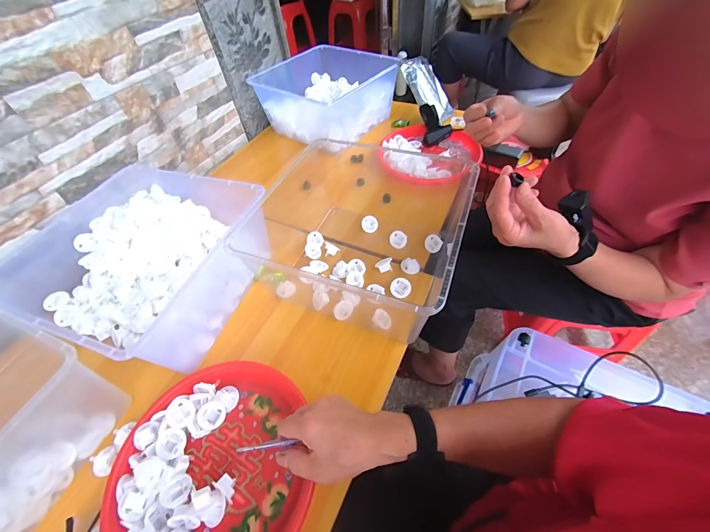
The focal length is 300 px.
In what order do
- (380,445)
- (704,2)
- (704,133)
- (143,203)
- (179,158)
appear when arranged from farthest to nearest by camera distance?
(179,158) → (143,203) → (704,133) → (704,2) → (380,445)

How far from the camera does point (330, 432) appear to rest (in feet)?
0.959

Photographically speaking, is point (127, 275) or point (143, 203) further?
point (143, 203)

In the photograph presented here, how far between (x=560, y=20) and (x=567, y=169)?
87.1cm

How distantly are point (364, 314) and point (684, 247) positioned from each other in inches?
17.21

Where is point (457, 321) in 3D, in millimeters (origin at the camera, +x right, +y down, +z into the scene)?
(210, 113, 615)

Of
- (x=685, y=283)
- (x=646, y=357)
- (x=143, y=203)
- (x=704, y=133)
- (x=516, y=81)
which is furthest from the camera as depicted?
(x=516, y=81)

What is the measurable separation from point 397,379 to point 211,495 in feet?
2.096

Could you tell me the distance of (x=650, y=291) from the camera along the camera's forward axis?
0.429 m

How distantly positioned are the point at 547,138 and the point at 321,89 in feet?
2.089

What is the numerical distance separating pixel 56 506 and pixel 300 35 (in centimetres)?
247.4

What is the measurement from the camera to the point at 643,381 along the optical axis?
618mm

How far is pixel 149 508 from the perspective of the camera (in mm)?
336

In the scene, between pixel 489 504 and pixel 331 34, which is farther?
pixel 331 34

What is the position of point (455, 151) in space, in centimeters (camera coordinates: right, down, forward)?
(24.4, -27.8, 72.6)

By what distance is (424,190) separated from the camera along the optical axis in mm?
635

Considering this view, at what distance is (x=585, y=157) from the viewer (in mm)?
499

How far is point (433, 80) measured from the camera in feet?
2.564

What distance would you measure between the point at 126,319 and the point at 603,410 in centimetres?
61.6

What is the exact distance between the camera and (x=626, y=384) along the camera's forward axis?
24.77 inches

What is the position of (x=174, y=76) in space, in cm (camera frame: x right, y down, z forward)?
(-37.9, -39.9, 63.0)

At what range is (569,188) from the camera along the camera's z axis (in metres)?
0.525

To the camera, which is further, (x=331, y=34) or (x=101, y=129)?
(x=331, y=34)
